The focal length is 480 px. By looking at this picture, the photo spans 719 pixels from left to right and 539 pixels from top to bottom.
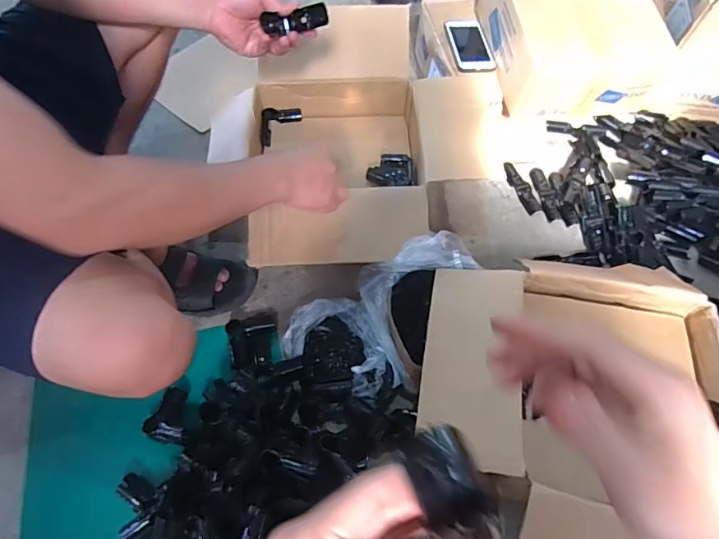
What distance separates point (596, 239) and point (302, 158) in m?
0.61

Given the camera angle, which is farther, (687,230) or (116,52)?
(687,230)

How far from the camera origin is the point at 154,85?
0.81 m

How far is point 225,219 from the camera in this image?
0.55 metres

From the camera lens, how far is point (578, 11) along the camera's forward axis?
833mm

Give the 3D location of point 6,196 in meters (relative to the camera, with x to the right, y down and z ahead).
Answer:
(-0.296, -0.061, 0.394)

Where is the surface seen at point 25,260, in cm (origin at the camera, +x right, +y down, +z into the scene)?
(-33.0, -0.9, 46.5)

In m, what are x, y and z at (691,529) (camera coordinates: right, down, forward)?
(0.147, 0.116, 0.215)

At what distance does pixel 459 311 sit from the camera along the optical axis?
28.90 inches

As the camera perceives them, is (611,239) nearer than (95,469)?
No

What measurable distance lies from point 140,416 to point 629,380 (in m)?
0.73

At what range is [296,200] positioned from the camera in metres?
0.65

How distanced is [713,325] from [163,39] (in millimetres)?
961

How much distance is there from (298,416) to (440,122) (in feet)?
1.87

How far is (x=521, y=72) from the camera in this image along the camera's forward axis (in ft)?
3.06

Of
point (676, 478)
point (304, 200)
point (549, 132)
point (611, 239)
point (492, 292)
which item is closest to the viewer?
point (676, 478)

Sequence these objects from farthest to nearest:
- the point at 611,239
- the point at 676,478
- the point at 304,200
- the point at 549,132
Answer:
the point at 549,132 → the point at 611,239 → the point at 304,200 → the point at 676,478

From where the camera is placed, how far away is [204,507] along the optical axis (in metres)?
0.61

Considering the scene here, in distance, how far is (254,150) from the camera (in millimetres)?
951

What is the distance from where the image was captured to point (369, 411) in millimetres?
736

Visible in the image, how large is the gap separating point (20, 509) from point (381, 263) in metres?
0.66

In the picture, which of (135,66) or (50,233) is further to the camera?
(135,66)

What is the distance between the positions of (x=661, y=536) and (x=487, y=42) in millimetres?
1012
